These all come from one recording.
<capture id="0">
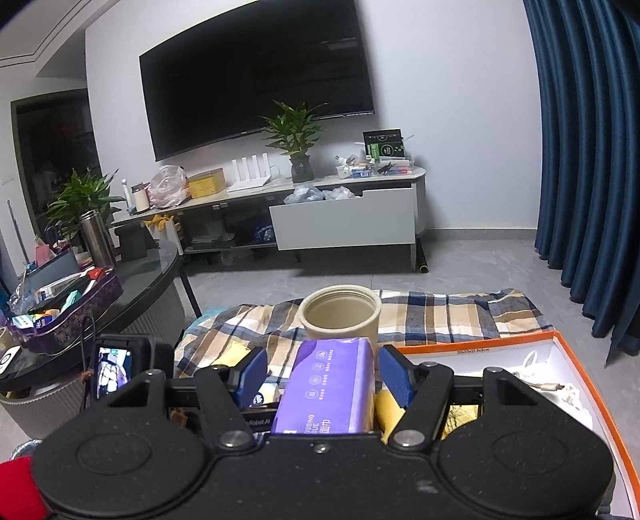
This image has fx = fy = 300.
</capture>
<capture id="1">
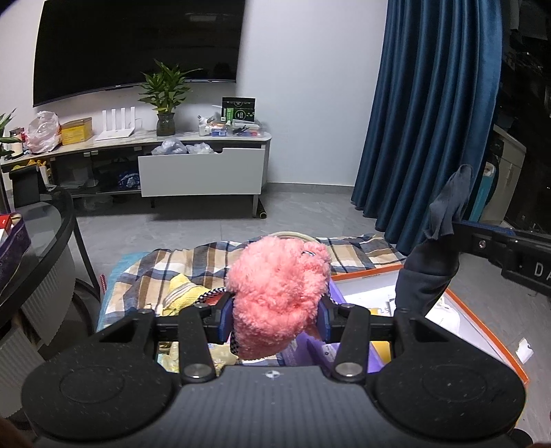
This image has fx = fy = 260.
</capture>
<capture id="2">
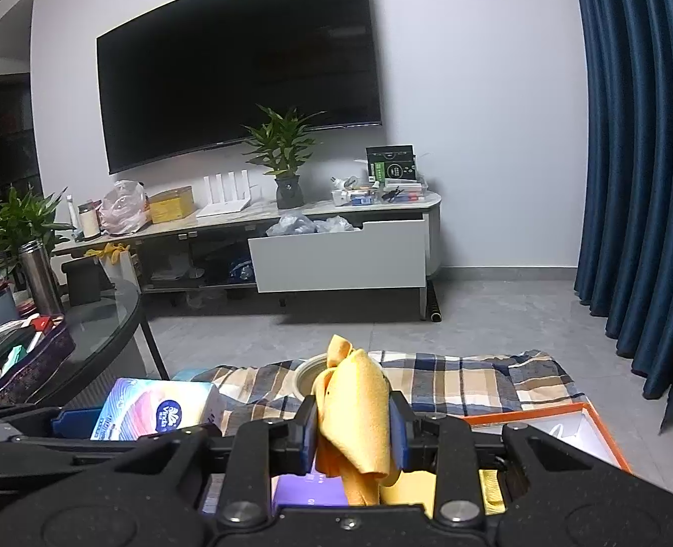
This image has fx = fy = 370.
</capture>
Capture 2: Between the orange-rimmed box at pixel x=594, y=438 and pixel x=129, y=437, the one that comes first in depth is pixel x=129, y=437.
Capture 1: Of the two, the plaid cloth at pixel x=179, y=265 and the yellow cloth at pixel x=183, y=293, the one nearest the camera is the yellow cloth.
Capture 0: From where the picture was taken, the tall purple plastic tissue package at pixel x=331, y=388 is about 22.0 cm away.
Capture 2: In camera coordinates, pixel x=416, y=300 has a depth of 158.0 cm.
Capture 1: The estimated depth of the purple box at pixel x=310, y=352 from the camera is 22.1 cm.
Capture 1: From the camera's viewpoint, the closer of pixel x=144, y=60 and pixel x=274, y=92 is pixel x=144, y=60.
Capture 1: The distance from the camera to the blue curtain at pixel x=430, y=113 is 96.2 cm.
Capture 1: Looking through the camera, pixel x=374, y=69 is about 141.6 cm away.
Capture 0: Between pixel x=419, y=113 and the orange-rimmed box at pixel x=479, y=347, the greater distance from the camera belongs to pixel x=419, y=113.
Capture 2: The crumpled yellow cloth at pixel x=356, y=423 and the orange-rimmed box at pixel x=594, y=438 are 33.7 cm apart.
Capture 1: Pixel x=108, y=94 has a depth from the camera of 117.2 cm.
